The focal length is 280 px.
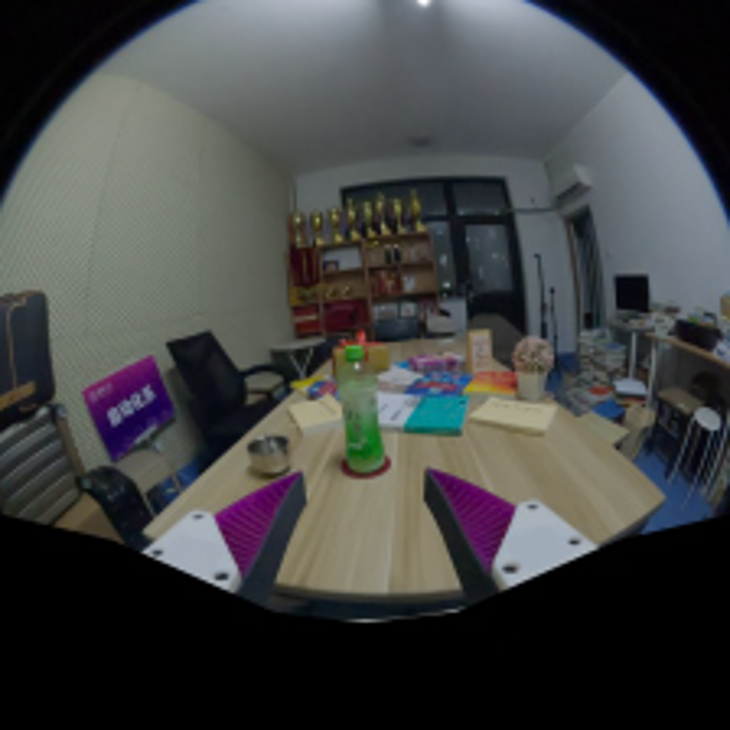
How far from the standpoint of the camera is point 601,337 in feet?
5.782

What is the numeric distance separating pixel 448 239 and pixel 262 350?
2644 millimetres

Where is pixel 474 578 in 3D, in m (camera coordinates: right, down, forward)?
(0.035, 0.071, 0.068)

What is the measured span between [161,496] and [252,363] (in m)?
1.651

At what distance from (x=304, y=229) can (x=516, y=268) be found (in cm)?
286.3

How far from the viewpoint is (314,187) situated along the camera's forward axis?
3361mm

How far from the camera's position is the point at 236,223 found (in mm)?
2227

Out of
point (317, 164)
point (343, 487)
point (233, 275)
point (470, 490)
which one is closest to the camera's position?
point (470, 490)

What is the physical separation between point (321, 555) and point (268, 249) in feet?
10.392

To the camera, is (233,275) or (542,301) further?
(542,301)

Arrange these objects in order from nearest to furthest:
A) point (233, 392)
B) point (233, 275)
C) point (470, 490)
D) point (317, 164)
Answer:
point (470, 490)
point (233, 392)
point (233, 275)
point (317, 164)

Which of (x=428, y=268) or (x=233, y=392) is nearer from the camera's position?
(x=233, y=392)

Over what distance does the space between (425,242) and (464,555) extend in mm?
3594

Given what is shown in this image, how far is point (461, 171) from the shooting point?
119.91 inches

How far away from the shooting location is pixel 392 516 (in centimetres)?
34.8

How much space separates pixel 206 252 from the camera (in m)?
1.878

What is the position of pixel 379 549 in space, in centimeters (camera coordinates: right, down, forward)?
(1.5, 22.2, 28.8)

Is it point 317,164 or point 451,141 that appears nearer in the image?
point 451,141

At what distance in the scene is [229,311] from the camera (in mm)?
2229

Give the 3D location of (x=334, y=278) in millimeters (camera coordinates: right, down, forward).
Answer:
(-415, -1074, 3488)

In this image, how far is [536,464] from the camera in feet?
1.312

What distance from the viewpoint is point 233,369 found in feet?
5.687

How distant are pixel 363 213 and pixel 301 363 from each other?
2018 mm
